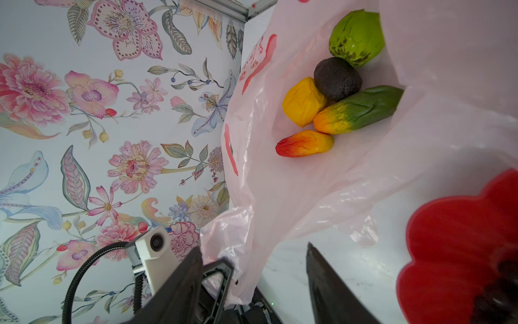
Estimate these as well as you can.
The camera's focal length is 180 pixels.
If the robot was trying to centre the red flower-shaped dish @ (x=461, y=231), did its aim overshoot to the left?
yes
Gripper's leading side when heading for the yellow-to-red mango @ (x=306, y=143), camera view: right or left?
right
